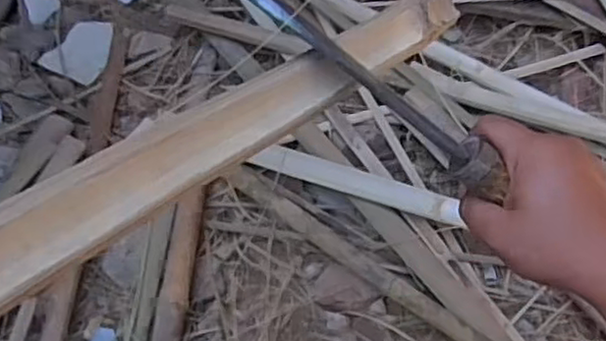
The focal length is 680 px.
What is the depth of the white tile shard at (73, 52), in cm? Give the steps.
Opposite edges: (107, 22), (78, 85)
True span ≈ 10.8 cm
Apparent span = √((107 - 78)² + (85 - 22)²) = 69 px
Distance = focal length × true span / apparent span = 680 × 10.8 / 69 = 106.4 cm
